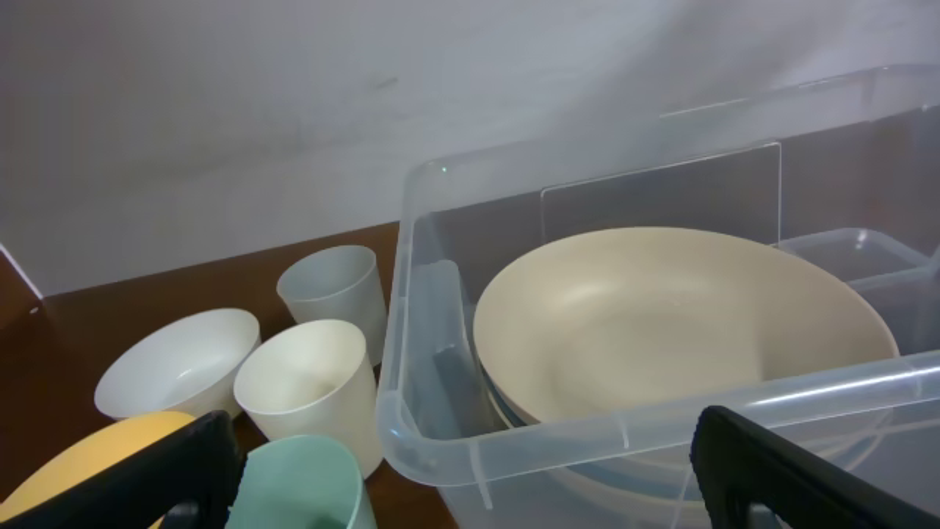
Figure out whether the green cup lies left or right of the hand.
Left
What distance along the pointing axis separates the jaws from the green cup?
8.9 centimeters
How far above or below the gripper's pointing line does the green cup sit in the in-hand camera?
Down 12.9 centimeters
